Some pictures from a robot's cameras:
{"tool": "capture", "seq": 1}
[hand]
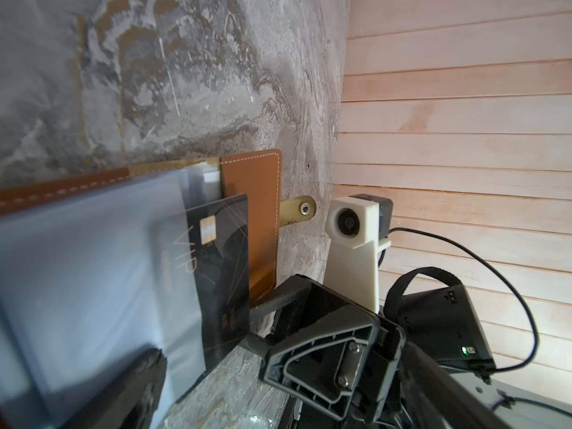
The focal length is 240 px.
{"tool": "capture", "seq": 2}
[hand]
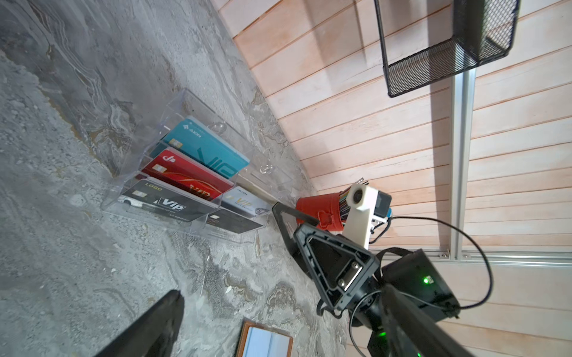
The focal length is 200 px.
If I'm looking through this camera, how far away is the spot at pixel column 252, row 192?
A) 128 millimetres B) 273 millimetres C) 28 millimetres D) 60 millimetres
B) 273 millimetres
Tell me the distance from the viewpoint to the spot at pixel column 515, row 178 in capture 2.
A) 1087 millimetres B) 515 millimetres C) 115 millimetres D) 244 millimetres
B) 515 millimetres
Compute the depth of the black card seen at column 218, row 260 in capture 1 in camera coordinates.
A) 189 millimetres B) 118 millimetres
B) 118 millimetres
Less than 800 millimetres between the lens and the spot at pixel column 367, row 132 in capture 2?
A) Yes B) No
A) Yes
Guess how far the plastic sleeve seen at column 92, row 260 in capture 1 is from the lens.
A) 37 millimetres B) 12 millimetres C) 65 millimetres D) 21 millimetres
C) 65 millimetres
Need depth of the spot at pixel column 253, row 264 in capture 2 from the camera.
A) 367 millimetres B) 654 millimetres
A) 367 millimetres
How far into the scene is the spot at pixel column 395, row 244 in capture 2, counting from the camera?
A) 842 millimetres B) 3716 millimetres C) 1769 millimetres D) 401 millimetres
A) 842 millimetres
